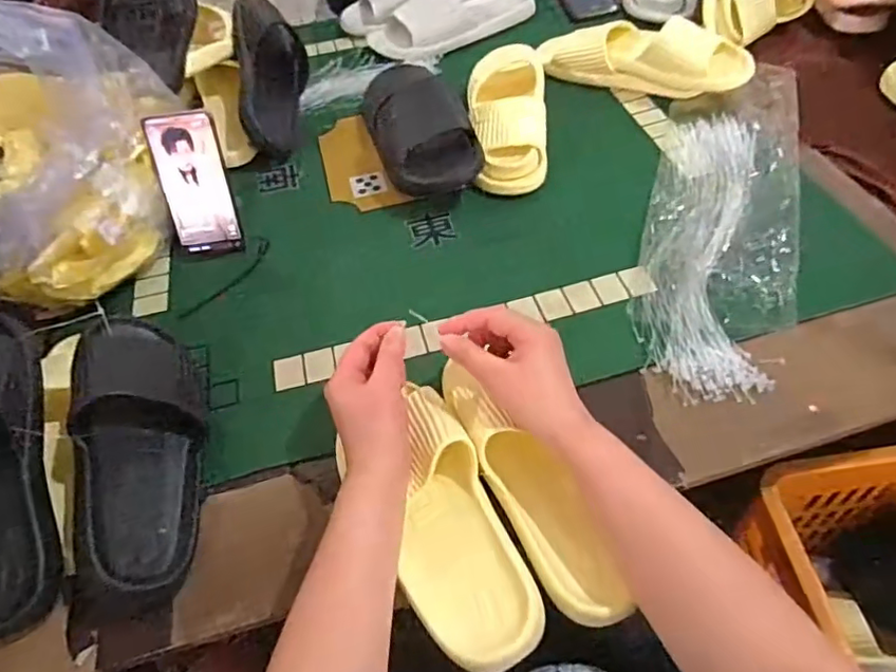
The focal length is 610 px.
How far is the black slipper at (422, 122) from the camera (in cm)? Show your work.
Edges: (396, 65), (446, 194)
Physical size parallel to the image plane ≈ 18.1 cm
Apparent size = √((446 − 396)² + (194 − 65)²) = 138 px
Depth = focal length × physical size ÷ apparent size = 610 × 18.1 ÷ 138 = 80.0 cm
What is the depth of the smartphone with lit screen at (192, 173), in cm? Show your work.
Edges: (175, 113), (212, 252)
Physical size parallel to the image plane ≈ 16.3 cm
Apparent size = √((212 − 175)² + (252 − 113)²) = 144 px
Depth = focal length × physical size ÷ apparent size = 610 × 16.3 ÷ 144 = 69.0 cm
